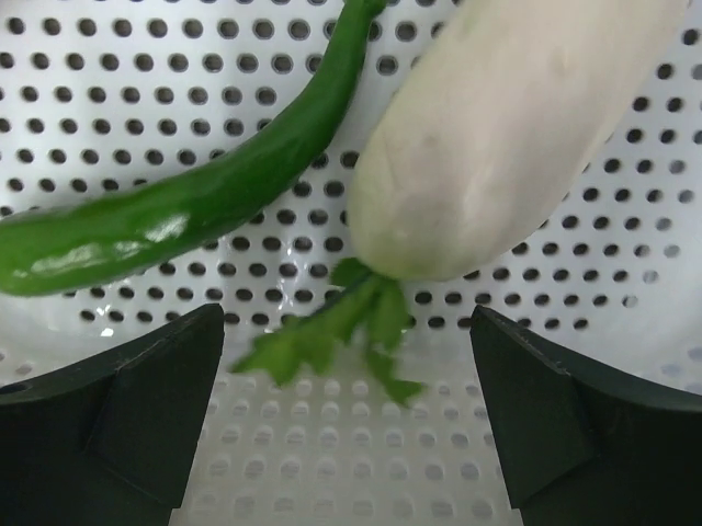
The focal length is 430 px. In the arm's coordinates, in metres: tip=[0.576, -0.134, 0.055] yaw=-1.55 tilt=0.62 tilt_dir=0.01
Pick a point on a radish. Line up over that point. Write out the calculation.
Radish: pixel (505, 132)
Where the gripper would land: (345, 292)
Error right in the picture ~ 0.045 m
Error up in the picture ~ 0.060 m
Picture right, in the arm's axes = (cos(yaw), sin(yaw)) = (cos(-1.55), sin(-1.55)) = (0.021, -1.000)
Picture up, in the arm's axes = (-sin(yaw), cos(yaw)) = (1.000, 0.021)
Move = error right * picture right + error up * picture up = 0.045 * (0.021, -1.000) + 0.060 * (1.000, 0.021) = (0.061, -0.044) m
New position = tip + move = (0.576, -0.134) + (0.061, -0.044) = (0.637, -0.178) m
Distance to move = sqrt(0.061**2 + (-0.044)**2) = 0.075 m
Lined up before moving (within 0.02 m)? 0.075 >= 0.02, so no
